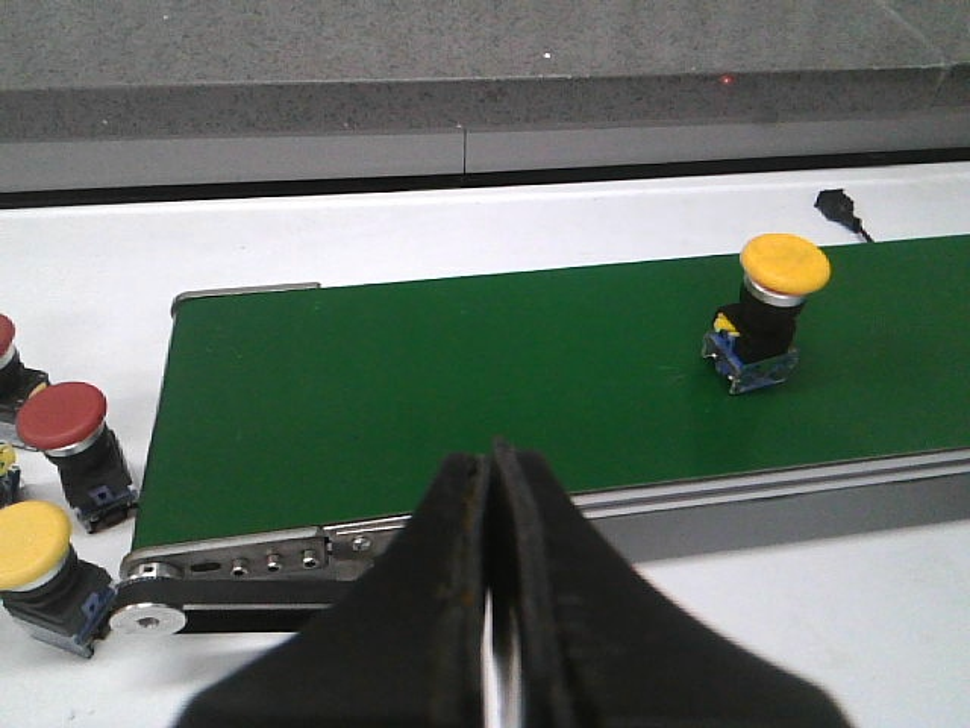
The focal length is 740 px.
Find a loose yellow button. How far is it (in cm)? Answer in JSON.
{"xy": [38, 569], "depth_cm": 29.2}
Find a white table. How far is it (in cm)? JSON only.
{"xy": [379, 228], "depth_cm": 56.5}
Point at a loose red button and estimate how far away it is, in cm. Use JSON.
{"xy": [73, 440], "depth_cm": 33.7}
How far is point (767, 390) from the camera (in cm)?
37.4
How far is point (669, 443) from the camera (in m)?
0.35
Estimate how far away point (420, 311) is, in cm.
40.6
